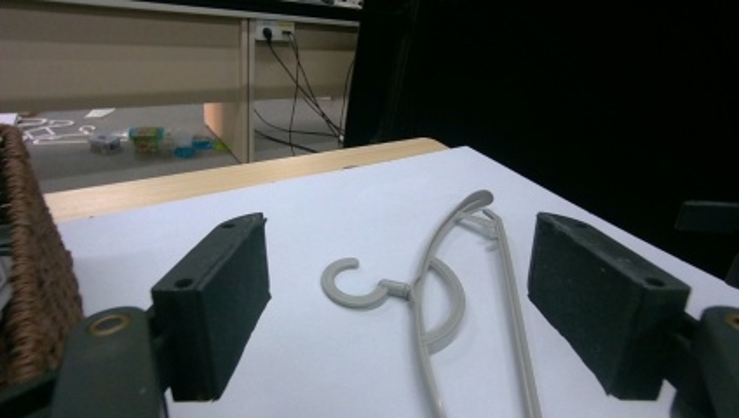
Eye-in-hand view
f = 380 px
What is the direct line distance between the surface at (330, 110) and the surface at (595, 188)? approx. 1.53 metres
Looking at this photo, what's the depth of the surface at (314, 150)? approx. 2.13 metres
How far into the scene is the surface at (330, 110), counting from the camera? approx. 2.16 metres
